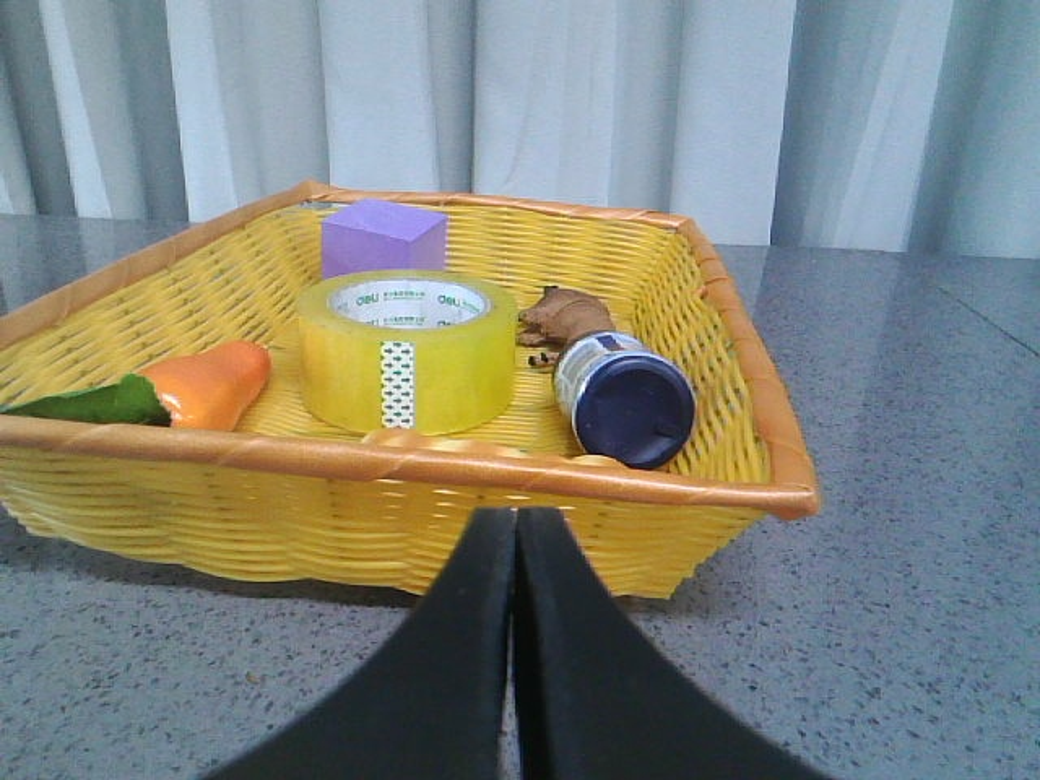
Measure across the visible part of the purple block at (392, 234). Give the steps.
Physical size ≈ 8.0 cm
Endpoints: (322, 240), (447, 230)
Size in pixels = √((447 - 322)² + (240 - 230)²) = 125 px
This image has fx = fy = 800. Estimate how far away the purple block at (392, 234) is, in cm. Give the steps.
Distance from the camera = focal length · physical size / size in pixels = 800 · 8.0 / 125 = 51.2 cm
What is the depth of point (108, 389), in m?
0.28
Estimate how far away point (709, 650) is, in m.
0.27
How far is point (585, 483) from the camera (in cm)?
22.1
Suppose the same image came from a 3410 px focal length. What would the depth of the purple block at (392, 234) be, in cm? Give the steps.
Distance from the camera = focal length · physical size / size in pixels = 3410 · 8.0 / 125 = 218.2 cm
